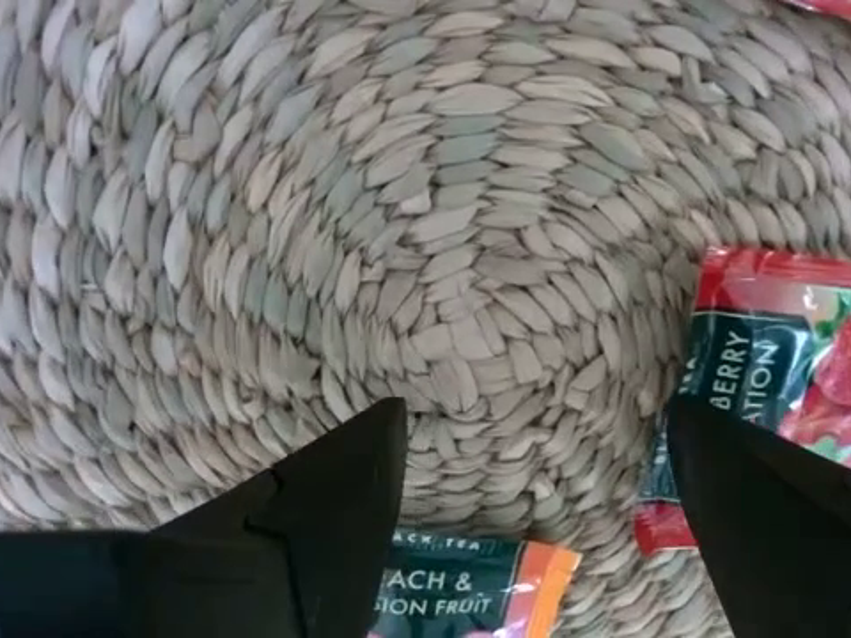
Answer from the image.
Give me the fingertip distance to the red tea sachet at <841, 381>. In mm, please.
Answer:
The red tea sachet at <841, 381> is 60 millimetres away.
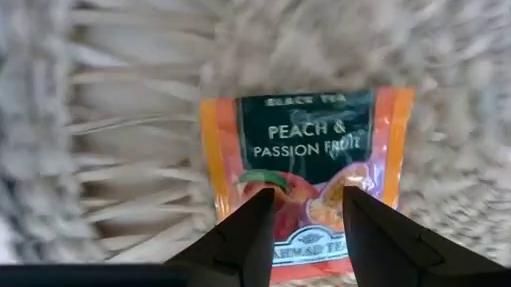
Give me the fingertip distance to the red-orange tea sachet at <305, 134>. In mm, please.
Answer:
The red-orange tea sachet at <305, 134> is 25 millimetres away.
